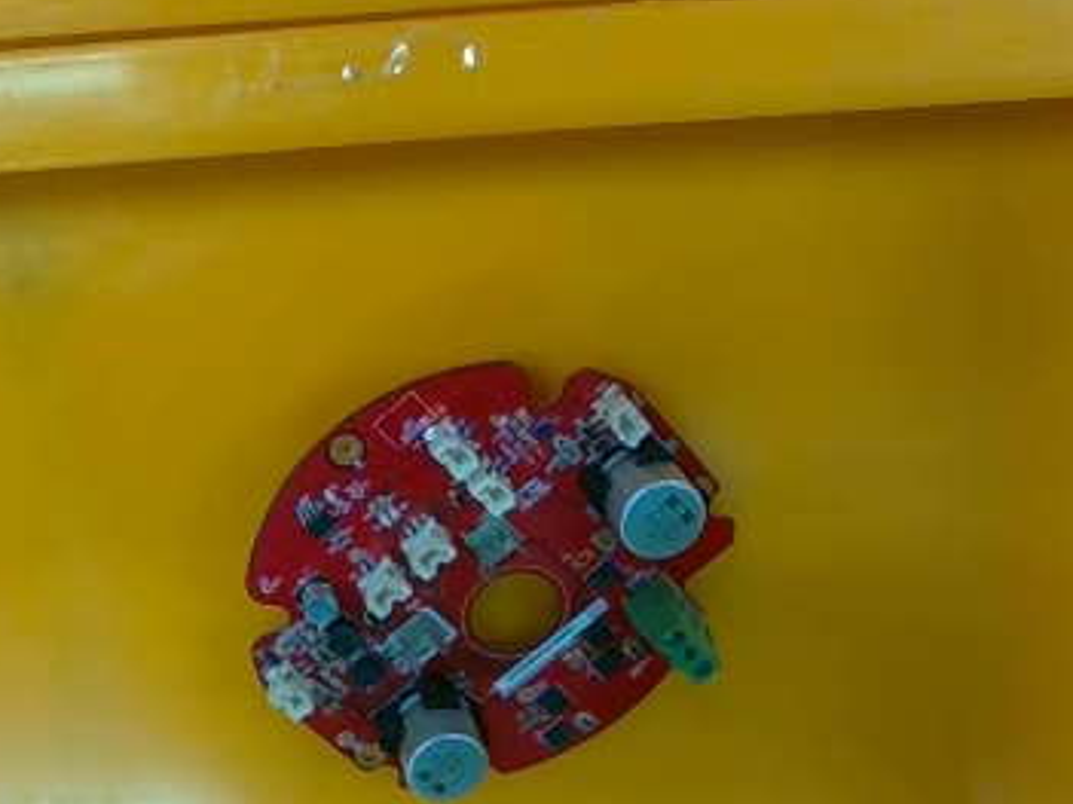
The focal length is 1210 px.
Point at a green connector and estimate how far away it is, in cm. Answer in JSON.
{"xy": [667, 619], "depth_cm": 23.3}
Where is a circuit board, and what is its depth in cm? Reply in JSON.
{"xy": [383, 557], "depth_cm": 22.5}
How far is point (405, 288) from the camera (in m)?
0.223
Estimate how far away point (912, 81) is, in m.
0.153
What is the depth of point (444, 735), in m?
0.225
